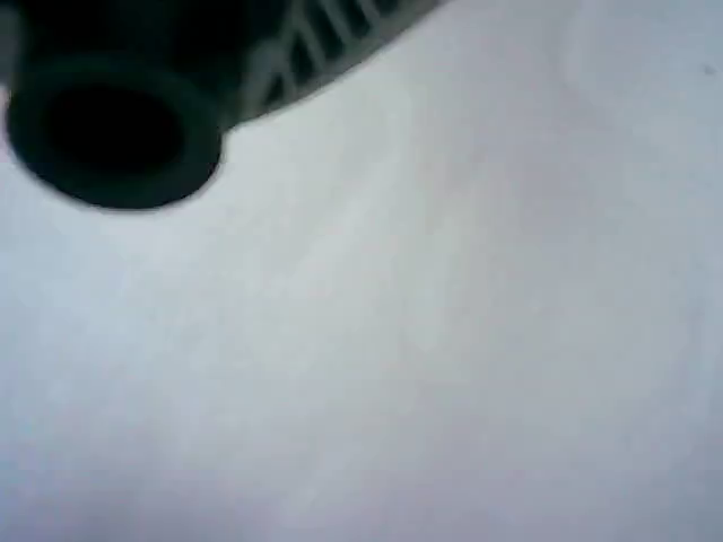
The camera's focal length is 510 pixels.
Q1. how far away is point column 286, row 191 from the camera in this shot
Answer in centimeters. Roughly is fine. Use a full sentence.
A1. The camera is separated from point column 286, row 191 by 20 centimetres.

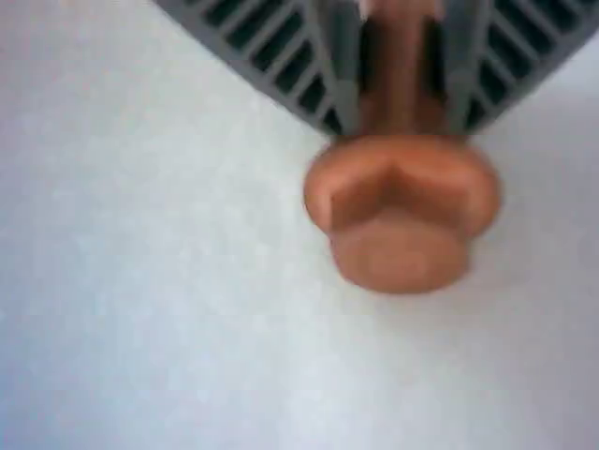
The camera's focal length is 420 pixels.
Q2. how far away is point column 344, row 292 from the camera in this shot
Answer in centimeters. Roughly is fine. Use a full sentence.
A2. The camera is separated from point column 344, row 292 by 13 centimetres.

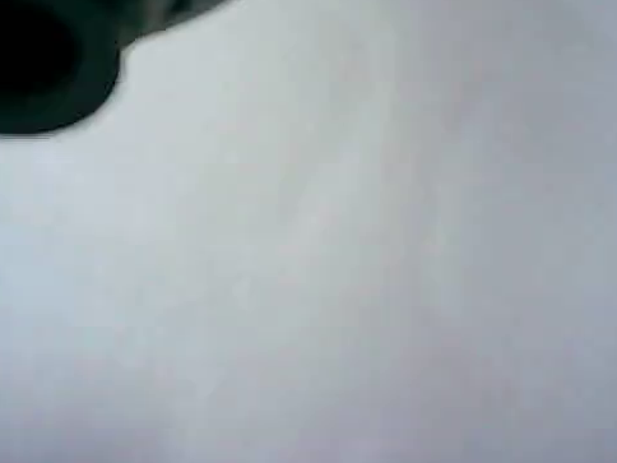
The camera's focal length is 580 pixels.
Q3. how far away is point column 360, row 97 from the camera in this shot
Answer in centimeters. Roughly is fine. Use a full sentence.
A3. The camera is separated from point column 360, row 97 by 18 centimetres.

